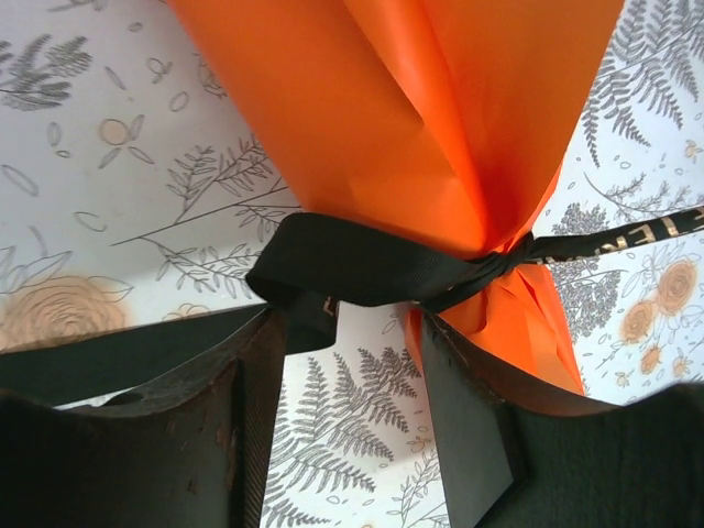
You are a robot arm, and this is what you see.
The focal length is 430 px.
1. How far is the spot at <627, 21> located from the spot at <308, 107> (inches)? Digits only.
8.5
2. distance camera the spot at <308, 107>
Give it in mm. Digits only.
123
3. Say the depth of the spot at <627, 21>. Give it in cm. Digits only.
23.3
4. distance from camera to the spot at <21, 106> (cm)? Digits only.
14.4
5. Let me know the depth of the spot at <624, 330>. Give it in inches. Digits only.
11.4
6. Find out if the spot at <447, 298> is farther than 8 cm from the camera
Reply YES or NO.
YES
